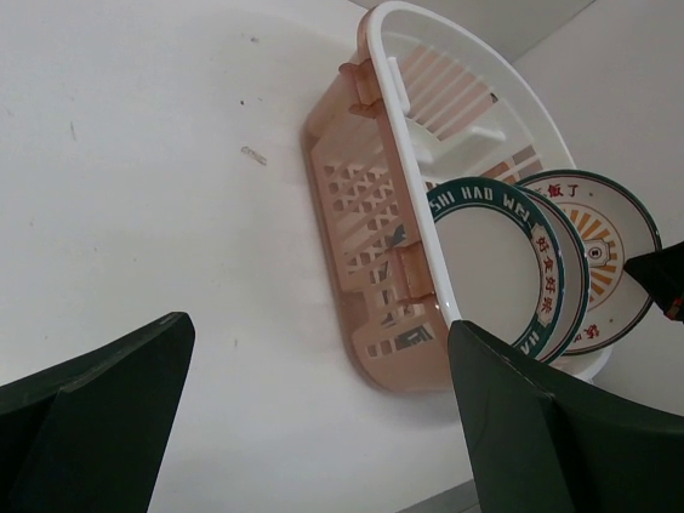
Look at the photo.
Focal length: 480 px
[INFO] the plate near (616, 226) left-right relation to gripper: right
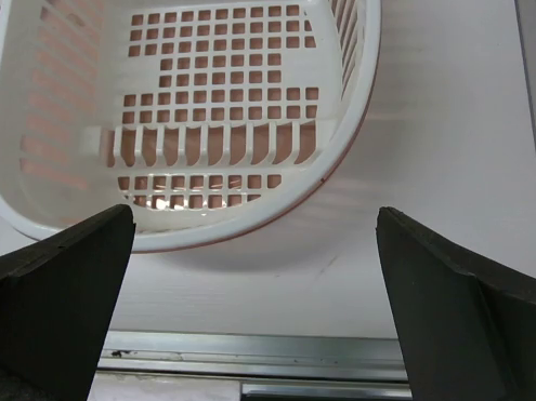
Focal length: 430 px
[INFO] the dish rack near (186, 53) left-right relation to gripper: left
